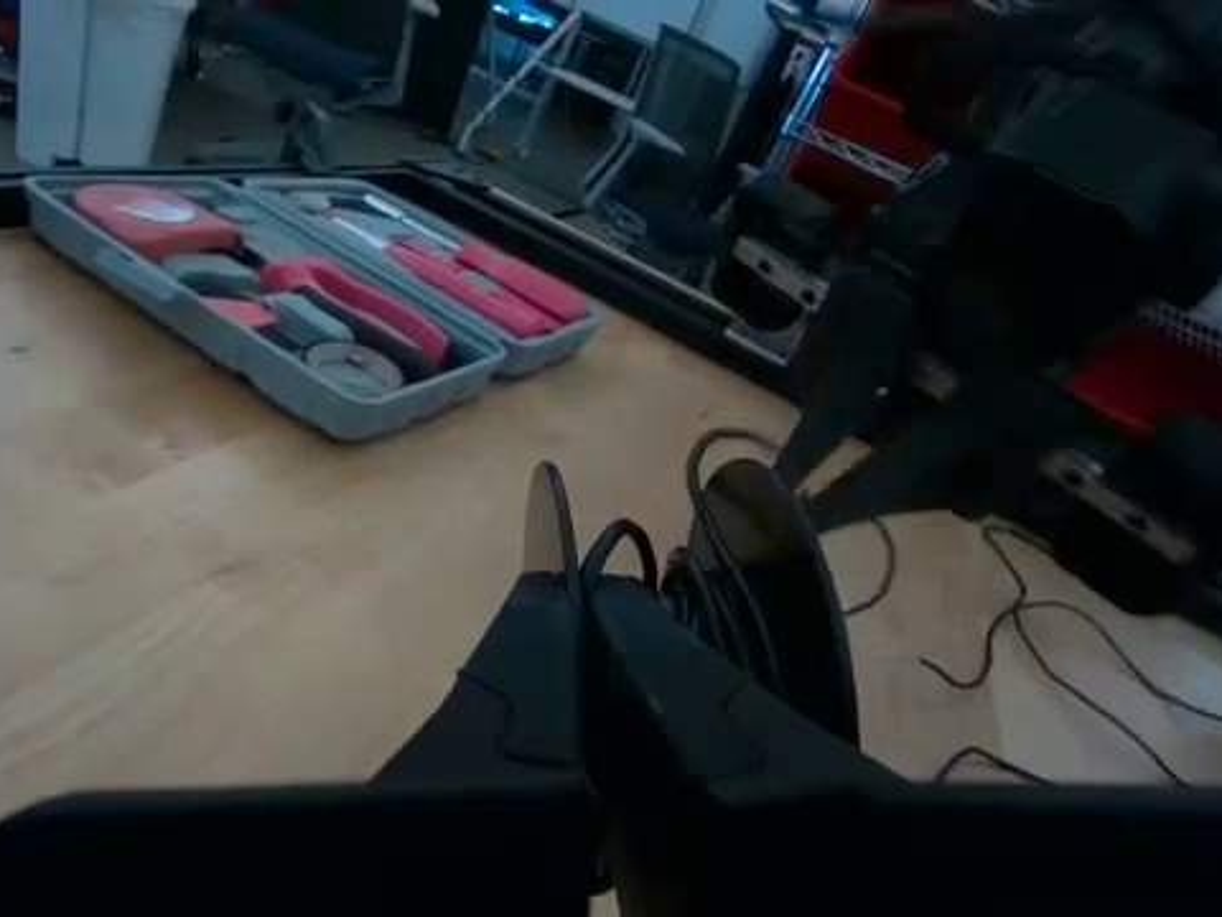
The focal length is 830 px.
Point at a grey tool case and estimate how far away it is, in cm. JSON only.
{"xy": [347, 416], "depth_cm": 31.0}
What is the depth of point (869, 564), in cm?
41.8
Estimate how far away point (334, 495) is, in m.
0.293
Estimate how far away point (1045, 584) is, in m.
0.491
